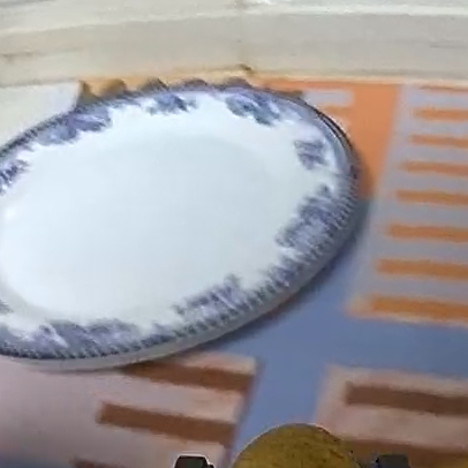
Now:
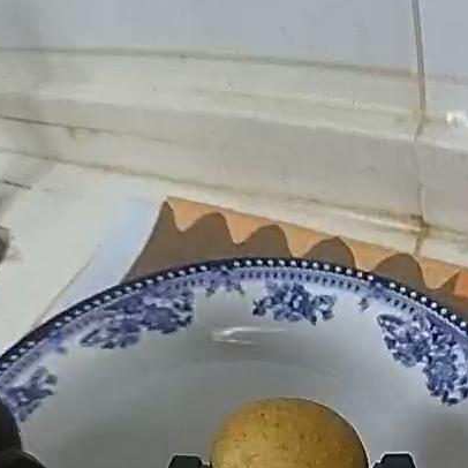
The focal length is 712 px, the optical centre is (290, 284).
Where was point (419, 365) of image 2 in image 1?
[250, 115]
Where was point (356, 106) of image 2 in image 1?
[201, 3]
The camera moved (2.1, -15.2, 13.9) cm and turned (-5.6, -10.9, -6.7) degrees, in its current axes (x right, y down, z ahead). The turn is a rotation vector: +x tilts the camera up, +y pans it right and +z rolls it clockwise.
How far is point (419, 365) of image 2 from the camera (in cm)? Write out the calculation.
In image 1: (250, 115)
Lens distortion: small
Without the rotation = (250, 115) rotated by (5.6, 10.9, 6.7) degrees = (412, 42)
Parallax in y = 42 - 365 = -323 px
Pixels from centre = 42 - 284 = -242 px
Depth = (focal length * move down - pixels from centre * move ahead) / parallax = (712 * (-15.2) - (-242) * 13.9) / (-323) = (-10822.4 - (-3363.8)) / (-323) = -7458.6 / (-323) = 23.1 cm
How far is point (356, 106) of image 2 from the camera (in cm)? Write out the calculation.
In image 1: (201, 3)
Lens distortion: too large to triangulate
Depth by eye: about 27.0 cm
